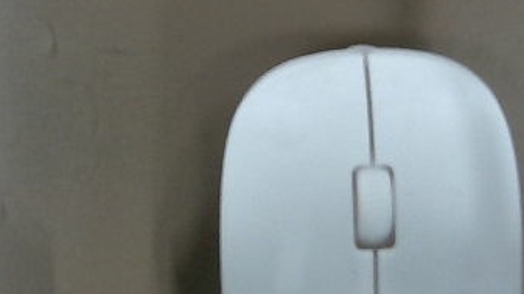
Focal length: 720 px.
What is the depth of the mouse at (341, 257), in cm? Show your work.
Physical size ≈ 5.8 cm
Edge pixels: (220, 257), (521, 257)
Size in the image = 521 - 220 = 301 px
Depth = focal length * physical size / size in the image = 720 * 5.8 / 301 = 13.9 cm
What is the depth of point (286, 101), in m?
0.136
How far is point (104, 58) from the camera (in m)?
0.146
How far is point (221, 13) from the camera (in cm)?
14.5
